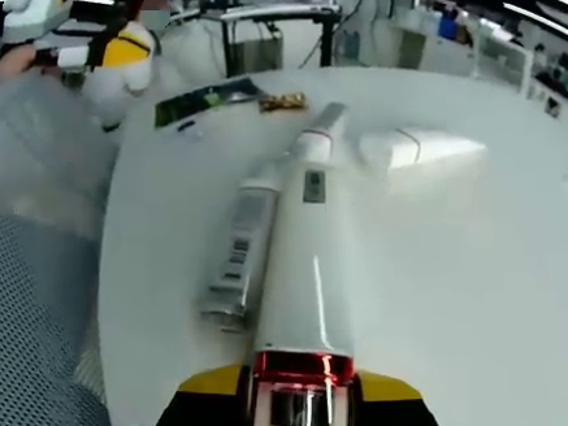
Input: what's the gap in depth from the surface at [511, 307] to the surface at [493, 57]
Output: 111.3 centimetres
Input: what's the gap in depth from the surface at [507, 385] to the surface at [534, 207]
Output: 11.1 centimetres
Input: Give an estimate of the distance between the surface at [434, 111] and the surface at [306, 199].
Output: 34.4 centimetres
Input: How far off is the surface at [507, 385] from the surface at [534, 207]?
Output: 21.1 centimetres
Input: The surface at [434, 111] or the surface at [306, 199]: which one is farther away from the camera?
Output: the surface at [434, 111]
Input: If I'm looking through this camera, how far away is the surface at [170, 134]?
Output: 29.8 centimetres
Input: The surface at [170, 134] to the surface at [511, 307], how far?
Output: 36.5 centimetres
